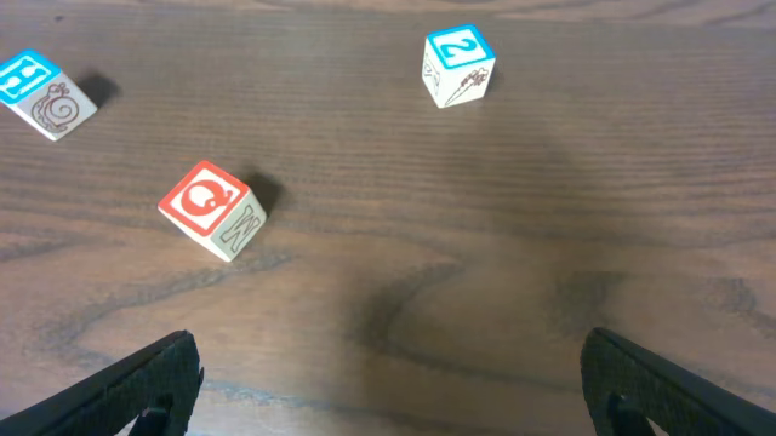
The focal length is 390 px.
Q: Which direction, right or left as seen by the camera, moves the cube at 458,58 horizontally farther from the block at 211,206?
A: right
Q: If this photo were rotated 90 degrees clockwise, would the cube at 458,58 be below or above the block at 211,206?
A: below
